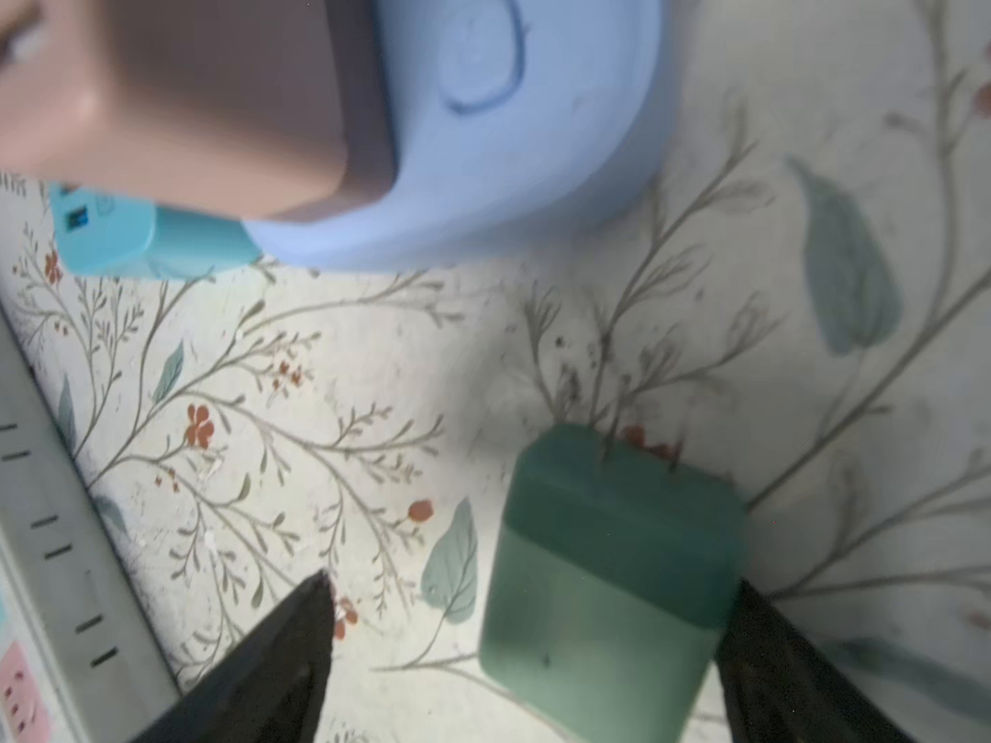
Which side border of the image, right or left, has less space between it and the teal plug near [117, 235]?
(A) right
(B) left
B
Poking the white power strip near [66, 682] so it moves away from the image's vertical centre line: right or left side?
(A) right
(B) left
A
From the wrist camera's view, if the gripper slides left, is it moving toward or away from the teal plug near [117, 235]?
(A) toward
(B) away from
A
